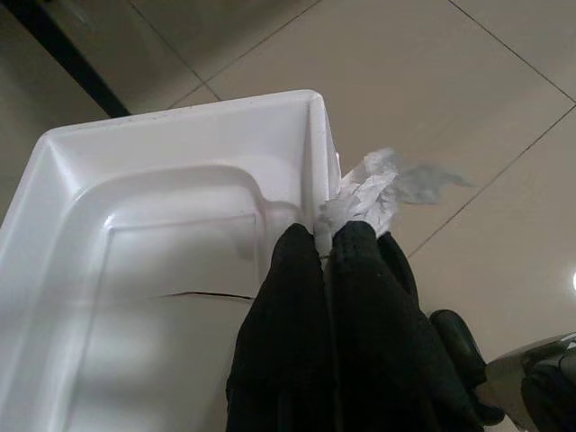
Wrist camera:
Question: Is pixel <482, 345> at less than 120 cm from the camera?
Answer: yes

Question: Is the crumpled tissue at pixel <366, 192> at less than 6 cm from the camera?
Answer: no

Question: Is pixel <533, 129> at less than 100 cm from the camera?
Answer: yes

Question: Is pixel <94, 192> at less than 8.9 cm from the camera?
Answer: no

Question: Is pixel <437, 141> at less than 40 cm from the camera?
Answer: no

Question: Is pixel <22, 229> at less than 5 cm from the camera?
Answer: no

